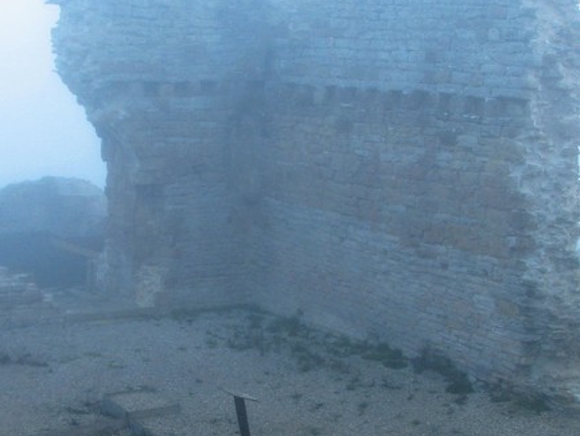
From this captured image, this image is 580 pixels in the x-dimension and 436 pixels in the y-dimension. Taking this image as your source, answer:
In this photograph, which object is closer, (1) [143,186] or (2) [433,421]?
(2) [433,421]

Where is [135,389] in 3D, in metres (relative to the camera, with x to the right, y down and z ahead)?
(-2.12, 2.35, 13.14)

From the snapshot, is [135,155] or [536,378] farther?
[135,155]

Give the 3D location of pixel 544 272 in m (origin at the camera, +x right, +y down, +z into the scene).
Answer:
(3.36, 0.73, 13.23)

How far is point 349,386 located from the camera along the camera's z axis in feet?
44.6

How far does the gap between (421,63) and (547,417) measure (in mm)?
5395

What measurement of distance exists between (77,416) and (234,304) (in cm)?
670

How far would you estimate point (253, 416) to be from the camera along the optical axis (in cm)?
1238

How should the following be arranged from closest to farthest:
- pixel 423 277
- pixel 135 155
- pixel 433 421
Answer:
pixel 433 421 → pixel 423 277 → pixel 135 155

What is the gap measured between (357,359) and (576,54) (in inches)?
211

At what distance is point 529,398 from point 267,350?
4310 mm

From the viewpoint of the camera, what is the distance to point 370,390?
532 inches

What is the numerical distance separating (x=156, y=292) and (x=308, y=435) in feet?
22.1

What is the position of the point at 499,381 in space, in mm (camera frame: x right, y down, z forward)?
(2842, 2228, 13401)

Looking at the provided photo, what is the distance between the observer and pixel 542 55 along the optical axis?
13198mm

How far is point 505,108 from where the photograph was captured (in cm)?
1352

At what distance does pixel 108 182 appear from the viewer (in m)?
18.3

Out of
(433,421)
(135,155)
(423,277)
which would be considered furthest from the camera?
(135,155)

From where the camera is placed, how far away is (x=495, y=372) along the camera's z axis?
13.5 meters

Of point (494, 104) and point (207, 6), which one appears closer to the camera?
point (494, 104)

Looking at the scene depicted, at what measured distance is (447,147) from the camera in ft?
46.9

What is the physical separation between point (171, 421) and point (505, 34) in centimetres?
674

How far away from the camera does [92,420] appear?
1198 cm
